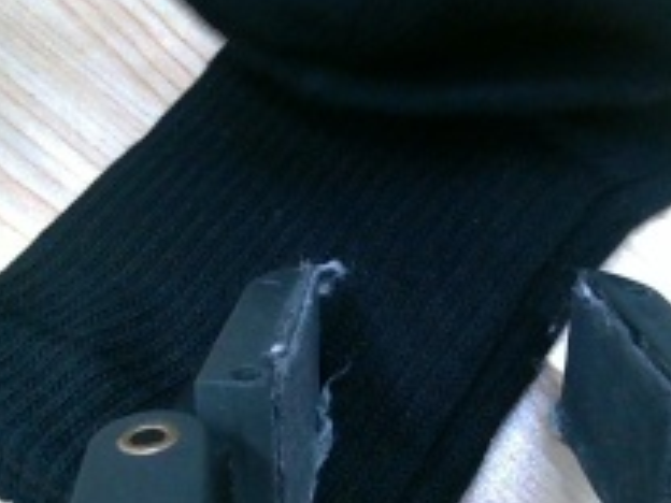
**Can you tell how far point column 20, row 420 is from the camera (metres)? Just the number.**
0.097

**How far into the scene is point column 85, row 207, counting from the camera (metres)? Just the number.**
0.122

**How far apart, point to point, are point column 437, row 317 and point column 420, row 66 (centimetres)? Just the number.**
4.0

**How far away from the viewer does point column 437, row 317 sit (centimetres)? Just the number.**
10.0

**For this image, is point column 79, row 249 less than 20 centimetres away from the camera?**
yes

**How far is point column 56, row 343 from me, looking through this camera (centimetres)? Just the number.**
10.5

